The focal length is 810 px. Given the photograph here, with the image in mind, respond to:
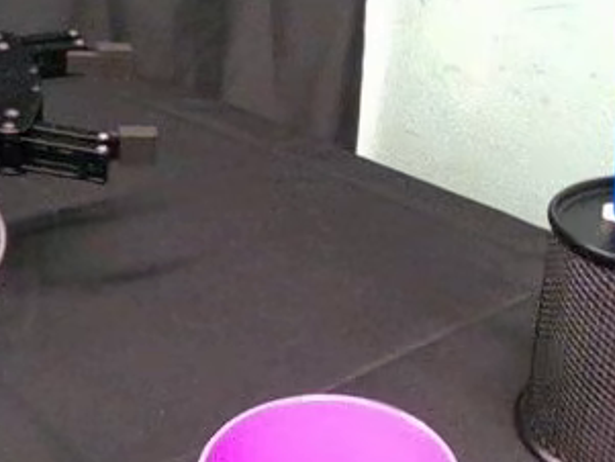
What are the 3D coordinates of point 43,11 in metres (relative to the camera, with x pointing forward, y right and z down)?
(0.834, -0.270, -0.224)

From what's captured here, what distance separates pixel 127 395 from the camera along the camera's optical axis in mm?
352

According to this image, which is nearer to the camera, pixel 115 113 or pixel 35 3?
pixel 115 113

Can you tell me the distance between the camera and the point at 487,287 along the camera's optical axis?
461mm

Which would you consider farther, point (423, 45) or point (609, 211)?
point (423, 45)

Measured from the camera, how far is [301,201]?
1.890 ft

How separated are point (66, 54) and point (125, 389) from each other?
18.9 cm

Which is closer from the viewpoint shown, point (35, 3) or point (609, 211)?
point (609, 211)

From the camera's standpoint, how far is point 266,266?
48.0 centimetres

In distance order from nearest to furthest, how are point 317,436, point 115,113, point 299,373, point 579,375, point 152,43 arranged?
point 317,436
point 579,375
point 299,373
point 115,113
point 152,43

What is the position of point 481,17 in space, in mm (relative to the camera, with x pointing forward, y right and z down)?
(902, 186, -228)

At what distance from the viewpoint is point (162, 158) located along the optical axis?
653mm

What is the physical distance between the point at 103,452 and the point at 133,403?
0.116 feet

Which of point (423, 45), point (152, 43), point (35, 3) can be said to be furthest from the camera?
point (423, 45)

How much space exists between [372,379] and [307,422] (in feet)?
0.515

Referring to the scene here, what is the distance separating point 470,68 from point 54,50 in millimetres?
596

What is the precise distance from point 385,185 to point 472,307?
0.189 m

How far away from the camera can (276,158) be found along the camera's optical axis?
65.9cm

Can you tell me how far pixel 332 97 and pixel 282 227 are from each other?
1.627 feet

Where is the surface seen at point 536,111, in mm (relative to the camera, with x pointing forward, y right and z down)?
(875, 240, -124)

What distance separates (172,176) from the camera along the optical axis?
2.029 ft

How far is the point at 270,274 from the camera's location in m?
0.468

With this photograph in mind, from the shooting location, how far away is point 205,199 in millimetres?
576
